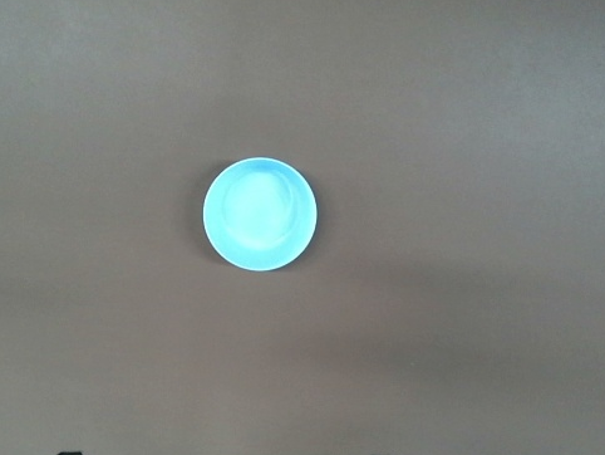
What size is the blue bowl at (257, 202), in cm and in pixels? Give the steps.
True size ~ 12.1 cm
Edges: (260, 157), (260, 270)
Size in the image = 270 - 157 = 113 px
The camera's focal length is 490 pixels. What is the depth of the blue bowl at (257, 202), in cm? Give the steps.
Distance from the camera = focal length * true size / size in the image = 490 * 12.1 / 113 = 52.5 cm
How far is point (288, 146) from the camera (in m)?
0.532
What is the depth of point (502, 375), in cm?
62.3
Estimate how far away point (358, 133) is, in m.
0.529
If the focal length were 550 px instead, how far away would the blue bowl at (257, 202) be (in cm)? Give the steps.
Distance from the camera = focal length * true size / size in the image = 550 * 12.1 / 113 = 58.9 cm
